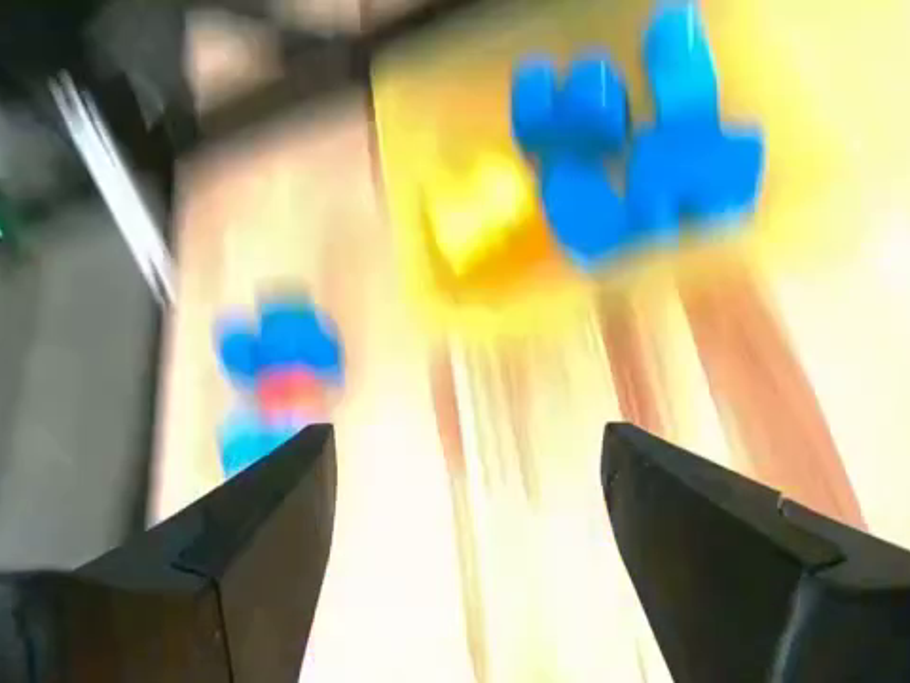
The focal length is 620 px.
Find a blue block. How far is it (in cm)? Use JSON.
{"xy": [694, 173], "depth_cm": 30.7}
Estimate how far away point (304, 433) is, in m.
0.102
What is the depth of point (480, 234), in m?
0.350
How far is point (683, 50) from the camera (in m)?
0.334
